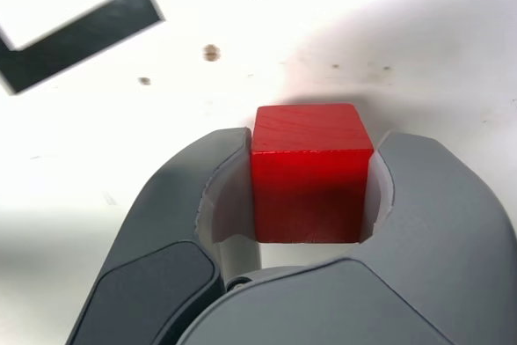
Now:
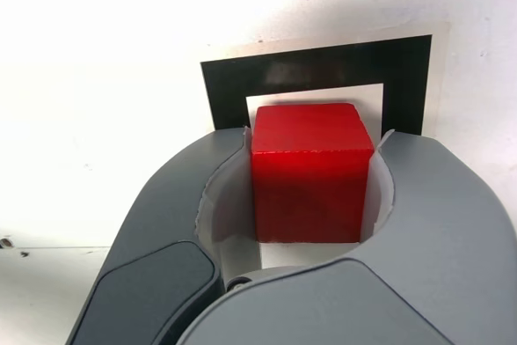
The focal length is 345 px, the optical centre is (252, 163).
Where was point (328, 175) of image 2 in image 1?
moved
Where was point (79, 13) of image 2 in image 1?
out of view
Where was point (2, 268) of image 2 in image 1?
out of view
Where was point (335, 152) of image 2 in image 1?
moved
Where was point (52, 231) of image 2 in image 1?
out of view
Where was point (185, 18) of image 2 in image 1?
out of view
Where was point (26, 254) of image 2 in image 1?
out of view
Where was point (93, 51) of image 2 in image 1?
out of view
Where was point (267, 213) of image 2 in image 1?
moved
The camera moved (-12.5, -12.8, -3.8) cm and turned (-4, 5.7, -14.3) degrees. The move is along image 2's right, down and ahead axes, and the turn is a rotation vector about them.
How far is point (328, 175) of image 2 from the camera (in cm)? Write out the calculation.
Same point in image 1: it moved, so can't triangulate
Estimated depth ≈ 11.4 cm
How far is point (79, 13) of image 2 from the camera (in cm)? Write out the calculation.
Same point in image 1: out of view, so can't triangulate
Estimated depth ≈ 14.9 cm
